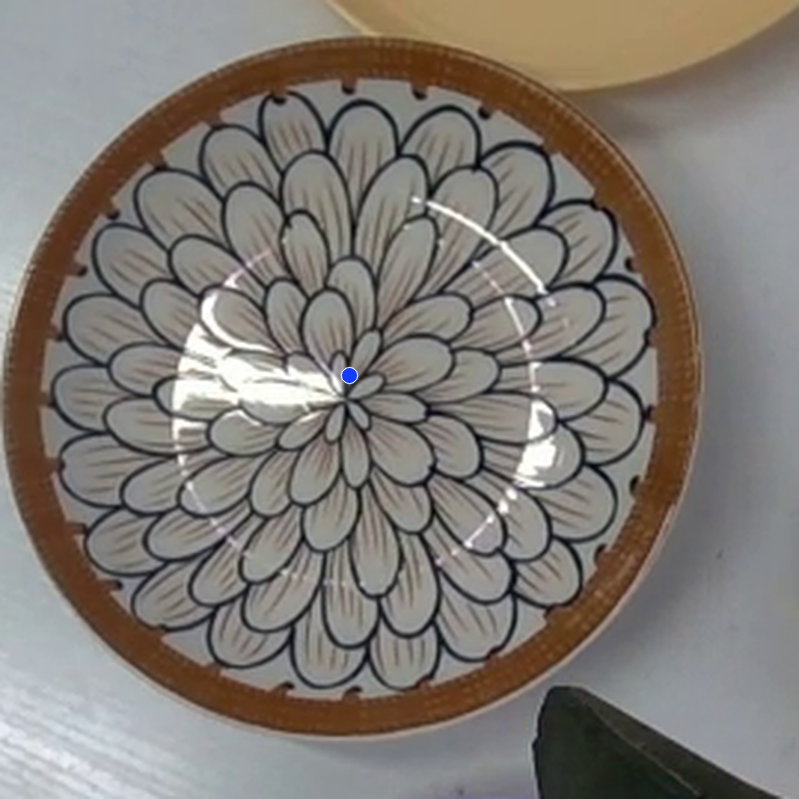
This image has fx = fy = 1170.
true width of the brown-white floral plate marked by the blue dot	20.3 centimetres
